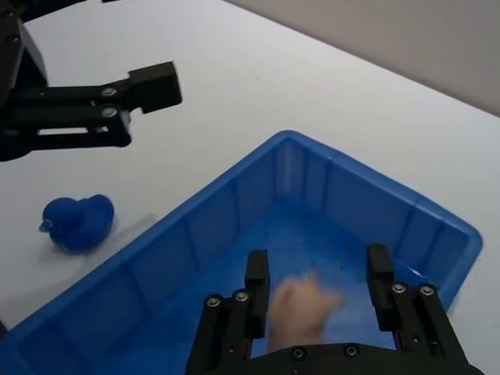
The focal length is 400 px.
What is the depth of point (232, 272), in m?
0.314
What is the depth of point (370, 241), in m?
0.336
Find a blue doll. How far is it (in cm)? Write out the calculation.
Position in the image: (79, 221)
Edge pixels: (75, 199), (80, 253)
Size in the image = sqrt((80 - 75)^2 + (253 - 199)^2) = 54 px
Physical size ≈ 4.5 cm
Distance = focal length * physical size / size in the image = 400 * 4.5 / 54 = 33.3 cm
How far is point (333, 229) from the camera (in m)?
0.349
